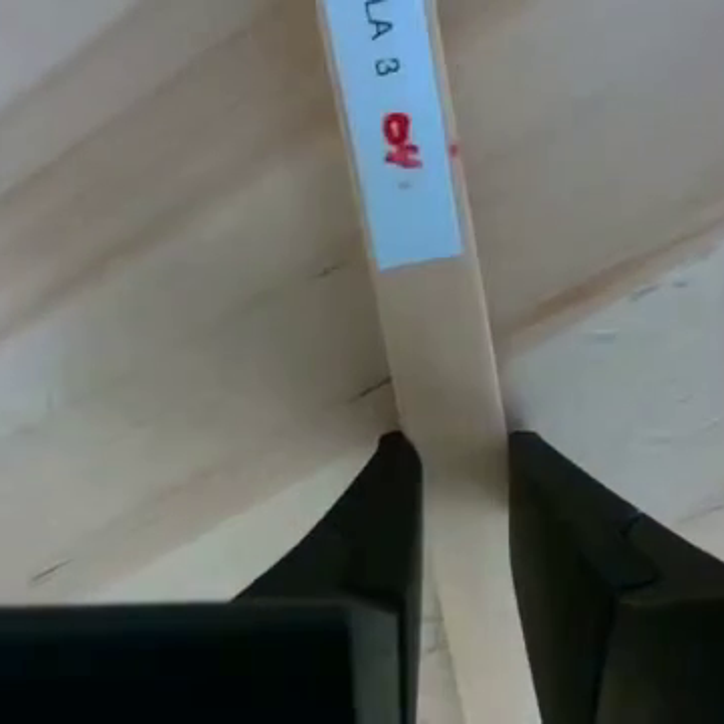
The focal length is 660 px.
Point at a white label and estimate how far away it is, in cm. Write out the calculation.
Pixel: (383, 57)
Endpoints: (350, 135), (444, 119)
Size in the image = √((444 - 350)² + (135 - 119)²) = 95 px
True size ≈ 1.2 cm
Depth = focal length × true size / size in the image = 660 × 1.2 / 95 = 8.3 cm
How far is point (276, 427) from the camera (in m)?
0.102
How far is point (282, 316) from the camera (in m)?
0.095
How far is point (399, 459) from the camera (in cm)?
9.4
